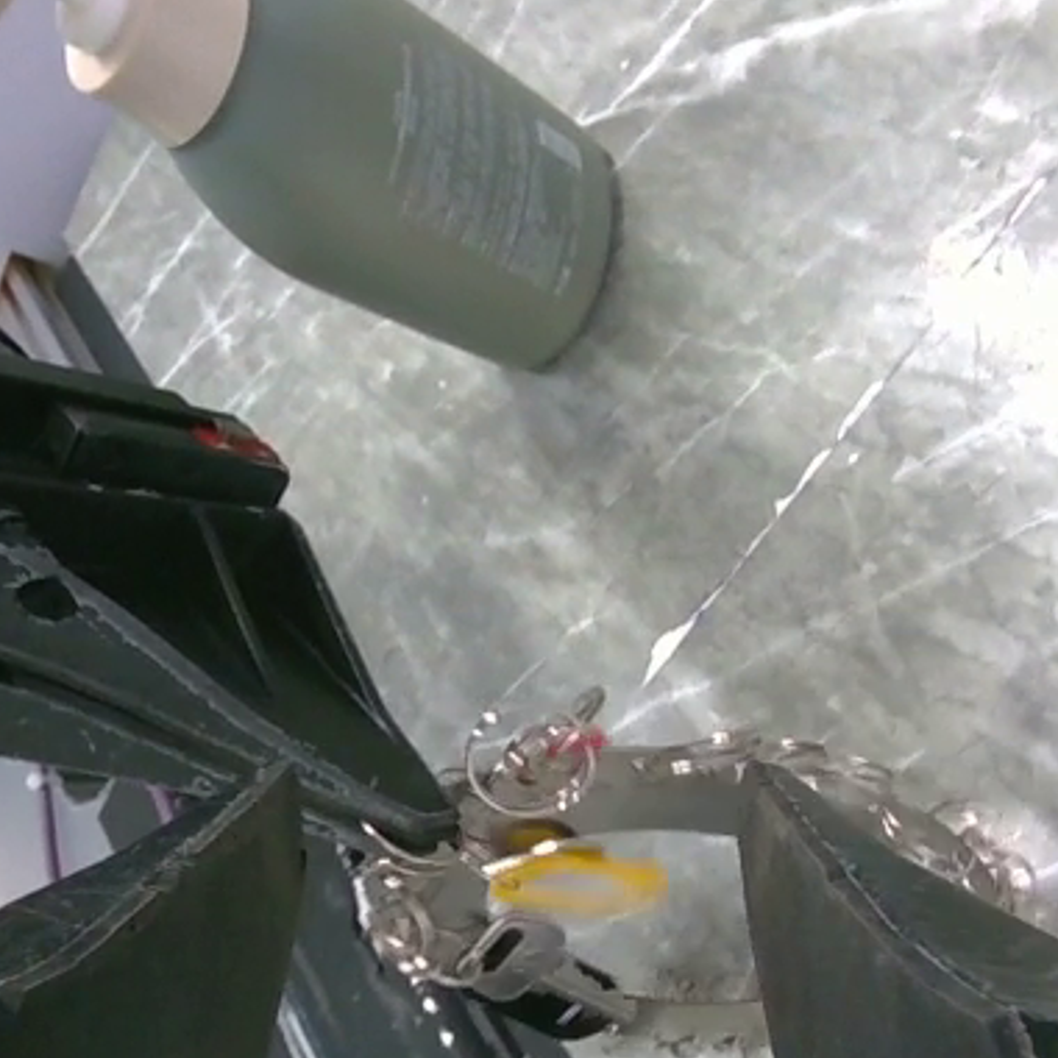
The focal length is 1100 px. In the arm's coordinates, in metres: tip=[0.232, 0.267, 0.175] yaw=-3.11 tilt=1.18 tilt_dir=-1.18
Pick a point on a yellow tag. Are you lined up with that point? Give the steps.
Yellow tag: pixel (574, 881)
Spot straight below the gripper: (972, 812)
Gap right in the picture: about -0.041 m
Gap up in the picture: about -0.015 m
Picture right, in the arm's axes = (cos(yaw), sin(yaw)) = (cos(-3.11), sin(-3.11)) = (-1.000, -0.032)
Picture up, in the arm's axes = (-sin(yaw), cos(yaw)) = (0.032, -1.000)
Move = gap right * picture right + gap up * picture up = -0.041 * (-1.000, -0.032) + (-0.015) * (0.032, -1.000) = (0.041, 0.016) m
Goal = tip + move = (0.232, 0.267) + (0.041, 0.016) = (0.273, 0.283) m
Distance to move = sqrt(0.041^2 + 0.016^2) = 0.044 m
Lined up (within 0.02 m)? 0.044 >= 0.02, so no
